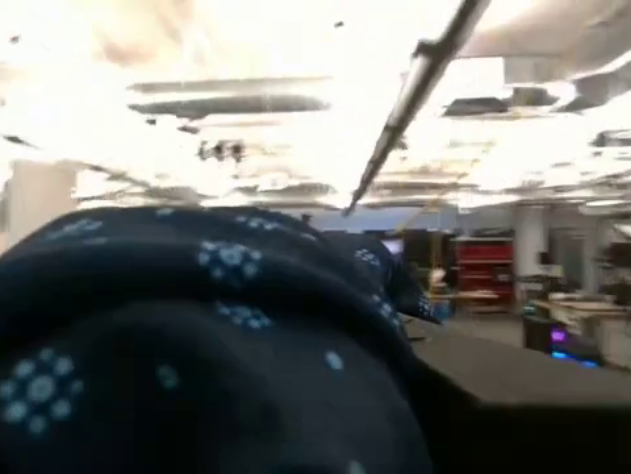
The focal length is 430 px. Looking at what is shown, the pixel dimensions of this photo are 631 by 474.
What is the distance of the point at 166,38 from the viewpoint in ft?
10.562

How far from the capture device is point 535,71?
3.757 metres

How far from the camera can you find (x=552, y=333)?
183.03 inches

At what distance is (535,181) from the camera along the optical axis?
5.397 meters

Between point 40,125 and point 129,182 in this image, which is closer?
point 40,125

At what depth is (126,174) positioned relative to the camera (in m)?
4.964

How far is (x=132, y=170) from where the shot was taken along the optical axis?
497.5 cm

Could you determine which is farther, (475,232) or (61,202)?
(475,232)

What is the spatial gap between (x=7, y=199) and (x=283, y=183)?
306.4cm

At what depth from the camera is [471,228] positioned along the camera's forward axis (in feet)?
18.108

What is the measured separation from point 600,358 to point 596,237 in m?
1.592

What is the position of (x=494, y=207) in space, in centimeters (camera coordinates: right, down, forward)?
(221.6, -36.6, 547.6)

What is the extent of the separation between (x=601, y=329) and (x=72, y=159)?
572.3 centimetres

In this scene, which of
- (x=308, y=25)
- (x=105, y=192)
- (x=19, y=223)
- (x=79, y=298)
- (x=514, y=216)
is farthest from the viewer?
(x=514, y=216)

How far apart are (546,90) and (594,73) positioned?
361 mm

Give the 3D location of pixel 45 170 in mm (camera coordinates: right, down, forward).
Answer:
(-2755, -677, 4126)

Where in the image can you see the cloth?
(151, 344)

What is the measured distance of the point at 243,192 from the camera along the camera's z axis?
5.632 m
